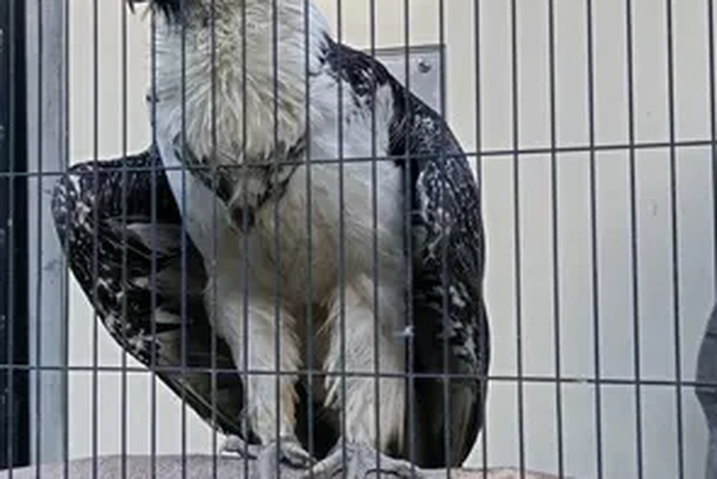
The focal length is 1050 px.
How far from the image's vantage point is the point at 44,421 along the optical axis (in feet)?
11.0

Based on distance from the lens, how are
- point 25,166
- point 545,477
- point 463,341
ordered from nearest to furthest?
point 545,477
point 463,341
point 25,166

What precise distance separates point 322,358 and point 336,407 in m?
0.11

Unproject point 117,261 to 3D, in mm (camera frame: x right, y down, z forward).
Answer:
(-501, 44, 2175)

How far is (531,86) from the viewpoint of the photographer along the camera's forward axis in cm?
373

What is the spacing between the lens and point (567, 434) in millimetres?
3806

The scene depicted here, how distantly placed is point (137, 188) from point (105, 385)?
169cm

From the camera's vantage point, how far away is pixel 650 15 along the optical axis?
3.55 meters

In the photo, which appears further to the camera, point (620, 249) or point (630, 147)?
point (620, 249)

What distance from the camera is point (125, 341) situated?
227 centimetres

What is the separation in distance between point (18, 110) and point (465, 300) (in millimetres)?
1757

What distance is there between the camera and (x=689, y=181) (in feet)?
11.9

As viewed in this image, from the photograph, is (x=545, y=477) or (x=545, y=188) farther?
(x=545, y=188)

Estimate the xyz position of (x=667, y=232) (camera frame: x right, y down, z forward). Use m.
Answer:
(1.05, -0.03, 3.64)

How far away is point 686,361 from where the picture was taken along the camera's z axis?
3677 millimetres

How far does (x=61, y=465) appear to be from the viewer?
1.91m

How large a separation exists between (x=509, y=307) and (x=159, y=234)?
77.1 inches

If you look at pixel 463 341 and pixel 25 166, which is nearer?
pixel 463 341

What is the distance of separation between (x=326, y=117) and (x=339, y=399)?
545mm

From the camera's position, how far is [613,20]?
3651mm

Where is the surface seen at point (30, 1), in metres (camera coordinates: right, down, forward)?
(-1.00, -0.73, 3.15)

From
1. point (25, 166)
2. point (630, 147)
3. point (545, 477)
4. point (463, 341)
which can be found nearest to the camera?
point (630, 147)

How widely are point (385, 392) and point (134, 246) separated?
594mm
